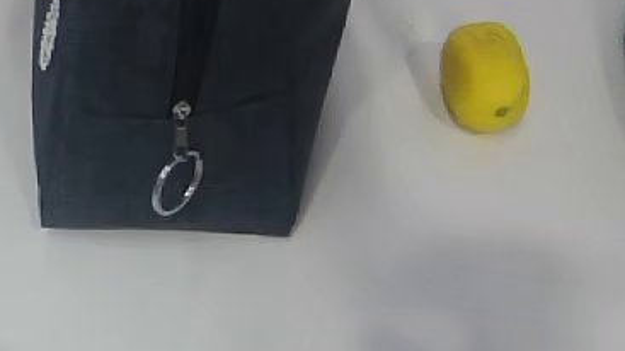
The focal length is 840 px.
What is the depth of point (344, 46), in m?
0.520
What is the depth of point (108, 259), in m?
0.416
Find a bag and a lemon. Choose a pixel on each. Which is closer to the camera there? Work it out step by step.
Bag: at (189, 46), depth: about 32.0 cm
Lemon: at (486, 74), depth: about 46.9 cm
Compare the depths: 32.0 < 46.9
Answer: bag
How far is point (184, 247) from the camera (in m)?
0.424
